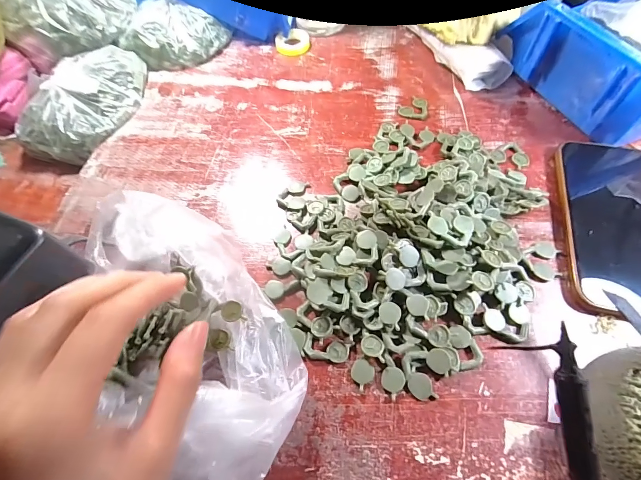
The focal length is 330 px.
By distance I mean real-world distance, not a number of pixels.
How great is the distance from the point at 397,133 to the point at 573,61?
172 mm

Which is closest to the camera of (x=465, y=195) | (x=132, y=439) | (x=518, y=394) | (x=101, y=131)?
(x=132, y=439)

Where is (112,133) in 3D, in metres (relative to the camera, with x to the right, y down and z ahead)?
(-0.221, -0.113, 0.355)

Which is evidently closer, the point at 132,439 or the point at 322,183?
the point at 132,439

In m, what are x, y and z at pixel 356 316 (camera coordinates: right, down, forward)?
(0.026, 0.054, 0.236)

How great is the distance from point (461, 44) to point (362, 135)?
150 mm

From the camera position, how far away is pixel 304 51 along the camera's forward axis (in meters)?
0.42

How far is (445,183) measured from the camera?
0.27m

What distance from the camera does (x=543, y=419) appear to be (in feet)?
0.68

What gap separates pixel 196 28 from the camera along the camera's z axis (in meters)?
0.40

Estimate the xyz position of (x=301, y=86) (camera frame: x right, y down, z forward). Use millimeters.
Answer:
(-22, -178, 386)

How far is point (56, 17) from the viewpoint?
35.4 centimetres

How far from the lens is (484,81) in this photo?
0.36 meters

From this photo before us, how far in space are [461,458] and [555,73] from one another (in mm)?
358

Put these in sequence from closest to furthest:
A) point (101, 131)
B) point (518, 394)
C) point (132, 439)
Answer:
1. point (132, 439)
2. point (518, 394)
3. point (101, 131)

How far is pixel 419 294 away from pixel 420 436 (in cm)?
8.8

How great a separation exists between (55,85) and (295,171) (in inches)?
10.70

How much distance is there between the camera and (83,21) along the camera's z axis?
0.37 m

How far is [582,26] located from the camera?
0.29m

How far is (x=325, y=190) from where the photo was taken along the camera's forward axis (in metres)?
0.30

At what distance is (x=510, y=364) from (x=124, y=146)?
1.307 ft

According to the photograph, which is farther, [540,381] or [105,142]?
[105,142]

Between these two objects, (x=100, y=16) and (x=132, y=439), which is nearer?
(x=132, y=439)
